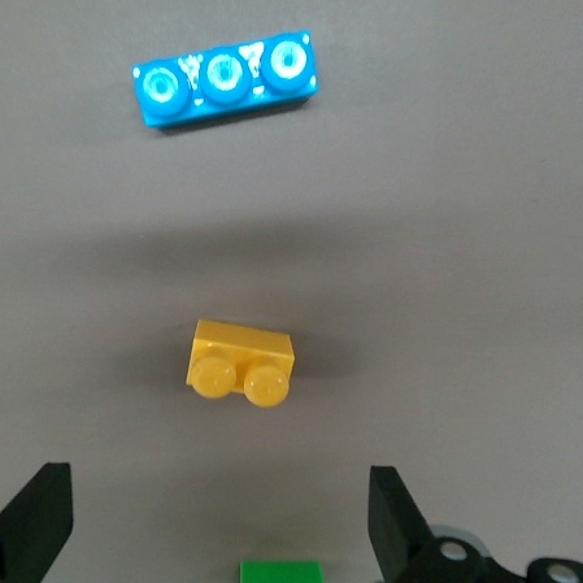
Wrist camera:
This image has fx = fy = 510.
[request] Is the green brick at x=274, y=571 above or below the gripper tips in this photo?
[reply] The green brick at x=274, y=571 appears below the gripper tips in the photo.
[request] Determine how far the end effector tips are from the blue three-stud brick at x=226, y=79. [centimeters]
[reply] Roughly 18.8 cm.
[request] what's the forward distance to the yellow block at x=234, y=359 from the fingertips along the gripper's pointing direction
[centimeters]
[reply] About 14.0 cm.
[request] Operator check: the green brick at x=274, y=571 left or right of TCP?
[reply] Right, as far as I can tell.
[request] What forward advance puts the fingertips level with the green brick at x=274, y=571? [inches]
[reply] Around 8.1 in to go.
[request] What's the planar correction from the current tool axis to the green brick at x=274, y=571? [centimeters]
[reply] Shift 2.5 cm to the right and 17.6 cm down.
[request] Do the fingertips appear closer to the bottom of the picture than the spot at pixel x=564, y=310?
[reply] Yes.
